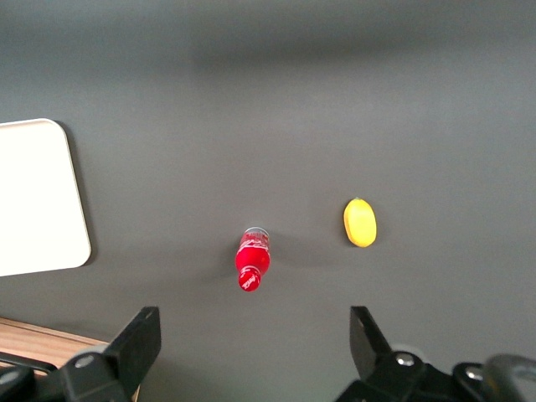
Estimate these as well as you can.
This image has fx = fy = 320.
Estimate how much forward motion is left before the fingertips come level with the red bottle. Use m. Tell me briefly. The red bottle: 0.293 meters.
